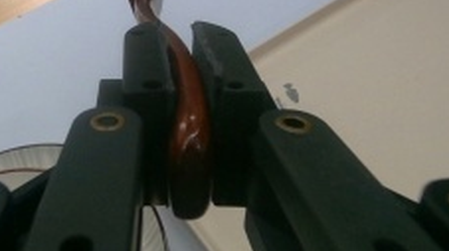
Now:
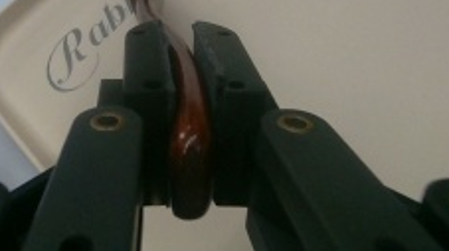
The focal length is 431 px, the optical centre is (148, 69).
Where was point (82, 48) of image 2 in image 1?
hidden
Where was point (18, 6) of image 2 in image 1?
hidden
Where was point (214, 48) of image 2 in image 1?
on the gripper
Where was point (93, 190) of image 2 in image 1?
on the gripper
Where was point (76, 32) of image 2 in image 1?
hidden
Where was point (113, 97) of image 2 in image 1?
on the gripper
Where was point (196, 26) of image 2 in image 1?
on the gripper
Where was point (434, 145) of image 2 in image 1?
out of view
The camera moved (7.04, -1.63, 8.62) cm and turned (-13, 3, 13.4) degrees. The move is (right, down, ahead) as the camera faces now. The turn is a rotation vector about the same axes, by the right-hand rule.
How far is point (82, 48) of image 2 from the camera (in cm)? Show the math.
In image 1: hidden, so can't triangulate
Depth by eye ≈ 22.4 cm
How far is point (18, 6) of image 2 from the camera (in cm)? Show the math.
In image 1: hidden, so can't triangulate
Depth by eye ≈ 24.2 cm
